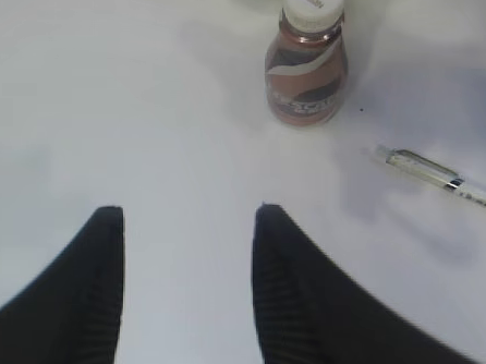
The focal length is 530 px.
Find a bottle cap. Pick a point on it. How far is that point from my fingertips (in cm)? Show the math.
Where the fingertips would meet: at (187, 244), depth ≈ 12.0 cm
Bottle cap: at (313, 1), depth ≈ 28.8 cm
Forward = object depth − fingertip depth = 28.8 − 12.0 = 16.8 cm
Right of the fingertips ≈ 7.0 cm
Down from the fingertips ≈ -8.6 cm
Straight-line distance = √(forward² + right² + down²) = √(16.8² + 7.0² + (-8.6)²) = 20.1 cm
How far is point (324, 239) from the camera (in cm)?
40.1
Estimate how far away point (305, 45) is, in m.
0.312
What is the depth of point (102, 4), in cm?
50.8
